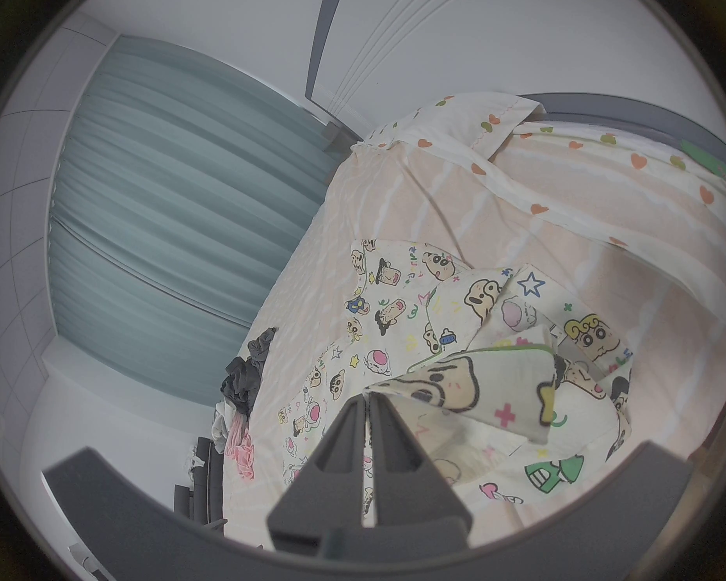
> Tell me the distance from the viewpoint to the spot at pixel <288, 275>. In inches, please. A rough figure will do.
42 inches.
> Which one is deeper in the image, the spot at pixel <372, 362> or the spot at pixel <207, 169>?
The spot at pixel <207, 169>.
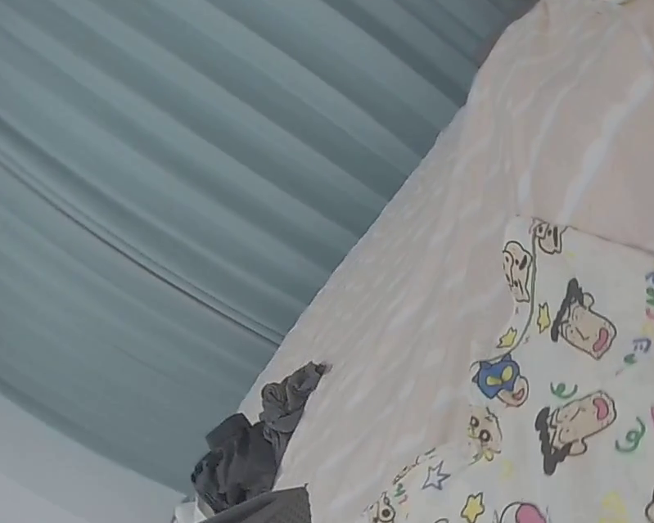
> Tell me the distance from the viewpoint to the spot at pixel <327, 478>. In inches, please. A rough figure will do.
22 inches.
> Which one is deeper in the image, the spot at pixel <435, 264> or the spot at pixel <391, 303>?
The spot at pixel <391, 303>.
